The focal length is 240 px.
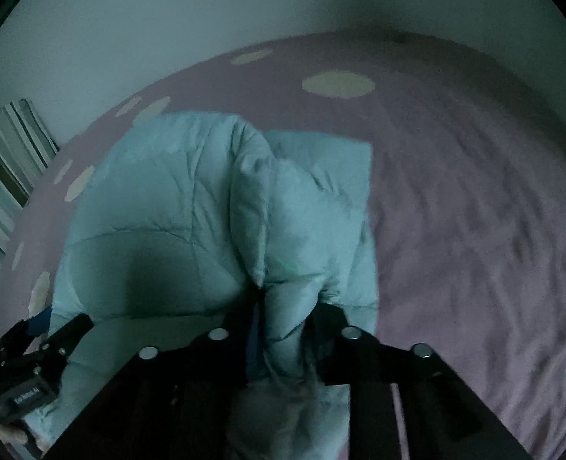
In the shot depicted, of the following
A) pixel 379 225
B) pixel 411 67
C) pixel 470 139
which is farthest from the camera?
pixel 411 67

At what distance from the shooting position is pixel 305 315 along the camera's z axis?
0.313 ft

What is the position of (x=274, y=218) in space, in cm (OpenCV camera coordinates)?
(-0.4, -0.5, 10.9)

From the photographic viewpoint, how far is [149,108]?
1.488 feet

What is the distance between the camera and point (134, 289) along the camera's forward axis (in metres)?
0.115

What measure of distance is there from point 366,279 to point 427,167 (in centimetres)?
13.9

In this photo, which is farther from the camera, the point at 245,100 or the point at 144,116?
the point at 144,116

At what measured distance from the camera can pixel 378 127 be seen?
226 mm

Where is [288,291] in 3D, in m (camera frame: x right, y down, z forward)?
(0.002, 0.026, 0.098)

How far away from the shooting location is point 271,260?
0.352ft

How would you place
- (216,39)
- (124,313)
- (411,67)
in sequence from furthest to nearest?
1. (216,39)
2. (411,67)
3. (124,313)

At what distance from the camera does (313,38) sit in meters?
0.472

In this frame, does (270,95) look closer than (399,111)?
No

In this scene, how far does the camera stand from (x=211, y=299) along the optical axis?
0.377ft

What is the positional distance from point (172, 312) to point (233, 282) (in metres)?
0.039

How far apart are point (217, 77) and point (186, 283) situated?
0.493 metres

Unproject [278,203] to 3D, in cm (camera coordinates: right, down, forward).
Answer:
(-0.2, -1.2, 11.0)

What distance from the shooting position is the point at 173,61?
554 millimetres

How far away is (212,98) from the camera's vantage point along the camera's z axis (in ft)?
1.194

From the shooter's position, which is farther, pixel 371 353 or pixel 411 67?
pixel 411 67

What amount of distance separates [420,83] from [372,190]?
26.2cm

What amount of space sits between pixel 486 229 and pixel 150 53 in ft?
2.983

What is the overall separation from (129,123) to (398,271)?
61.6 centimetres
